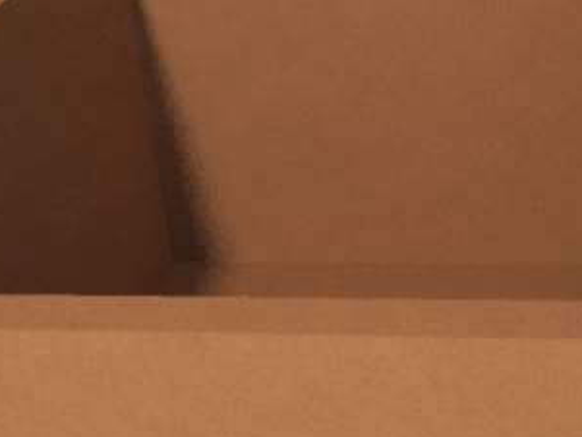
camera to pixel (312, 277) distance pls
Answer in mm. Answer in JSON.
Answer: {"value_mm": 647}
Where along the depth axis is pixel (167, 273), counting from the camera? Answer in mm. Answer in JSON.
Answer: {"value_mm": 665}
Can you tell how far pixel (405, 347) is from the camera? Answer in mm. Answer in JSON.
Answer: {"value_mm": 212}
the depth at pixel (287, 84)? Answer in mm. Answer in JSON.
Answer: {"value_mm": 608}
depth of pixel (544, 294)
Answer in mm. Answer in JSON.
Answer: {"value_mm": 609}
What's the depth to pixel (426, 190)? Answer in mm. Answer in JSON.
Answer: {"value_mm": 627}
